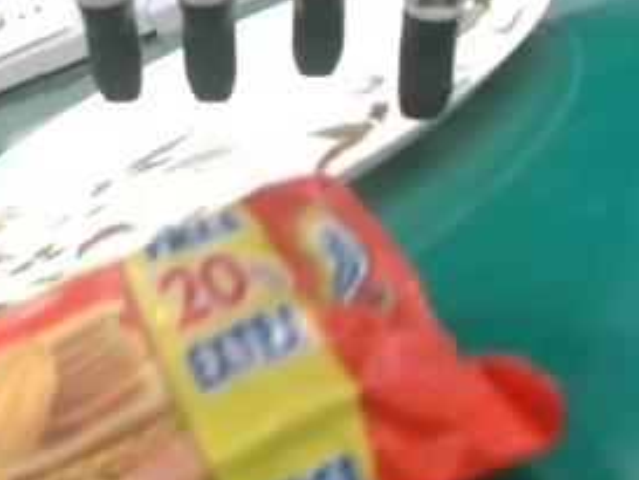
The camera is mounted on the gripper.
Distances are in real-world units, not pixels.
### distance from the spot at x=160, y=314 to the spot at x=523, y=174?
roughly 13.5 centimeters

### Calculate the distance from the spot at x=45, y=373 to the spot at x=235, y=247.
About 3.5 centimeters apart.

### Give me the direct distance from the spot at x=293, y=319 to the spot at x=73, y=146.
Roughly 32.8 centimeters in a straight line.

### State how much farther from the camera the spot at x=73, y=146 is than the spot at x=235, y=247.
It's 29.0 centimeters farther away.

### Judge whether the spot at x=293, y=319 lies more than 8 centimeters away from the camera.
yes

### Camera-to-spot at x=45, y=373 range?
Looks like 12.8 centimeters.

### Check whether the distance from the camera to the spot at x=160, y=314 is below 7 centimeters.
no

